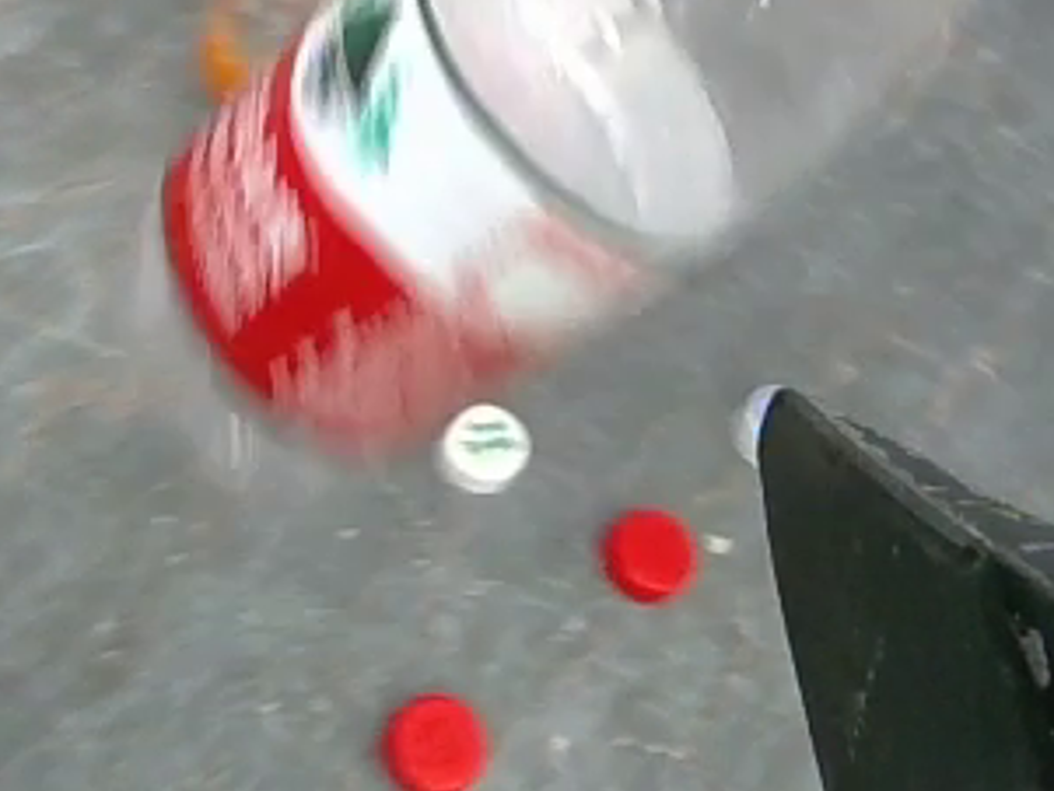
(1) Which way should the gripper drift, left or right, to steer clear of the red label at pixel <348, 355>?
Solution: right
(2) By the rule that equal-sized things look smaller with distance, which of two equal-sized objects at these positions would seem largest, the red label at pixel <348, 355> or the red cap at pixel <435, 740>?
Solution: the red label
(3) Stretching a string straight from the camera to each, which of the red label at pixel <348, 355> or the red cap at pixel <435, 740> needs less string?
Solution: the red label
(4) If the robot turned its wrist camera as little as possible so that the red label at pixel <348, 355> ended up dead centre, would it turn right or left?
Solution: left
